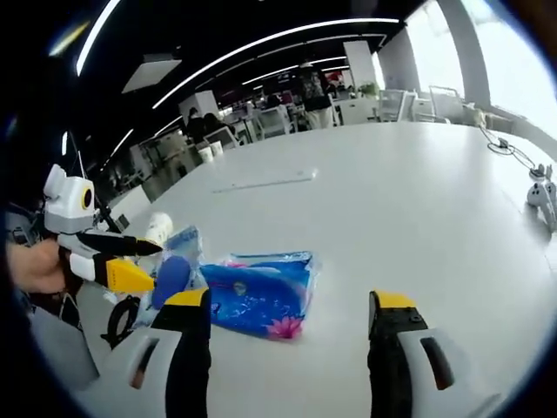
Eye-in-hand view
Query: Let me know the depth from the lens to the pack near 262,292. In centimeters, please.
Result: It's 18 centimetres away.
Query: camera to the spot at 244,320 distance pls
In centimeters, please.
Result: Close to 16 centimetres.
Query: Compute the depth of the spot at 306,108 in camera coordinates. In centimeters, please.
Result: Roughly 235 centimetres.
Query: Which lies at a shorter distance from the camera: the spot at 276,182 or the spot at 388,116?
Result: The spot at 276,182, I think.
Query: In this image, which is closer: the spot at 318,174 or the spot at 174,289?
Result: It's the spot at 174,289.
